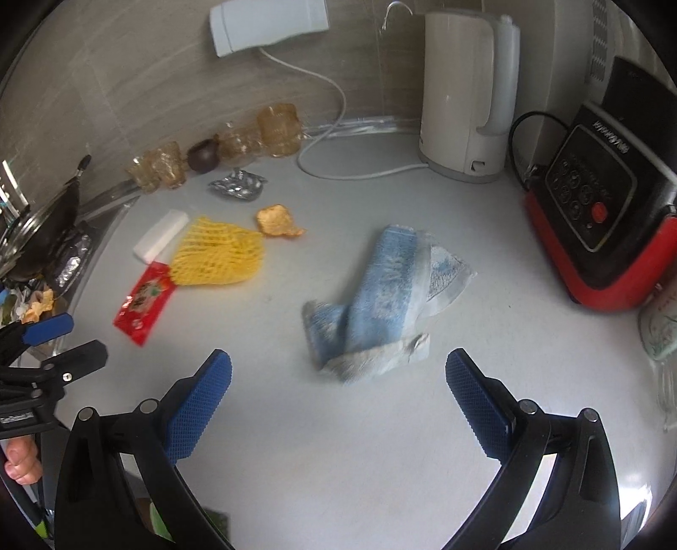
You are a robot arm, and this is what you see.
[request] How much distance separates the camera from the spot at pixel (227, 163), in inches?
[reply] 17
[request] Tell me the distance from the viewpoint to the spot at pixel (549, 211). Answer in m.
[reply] 0.23
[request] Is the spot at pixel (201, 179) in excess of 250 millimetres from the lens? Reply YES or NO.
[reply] YES
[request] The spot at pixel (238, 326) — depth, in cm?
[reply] 25
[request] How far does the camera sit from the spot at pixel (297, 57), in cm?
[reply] 33
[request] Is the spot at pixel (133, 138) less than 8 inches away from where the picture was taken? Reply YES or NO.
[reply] NO
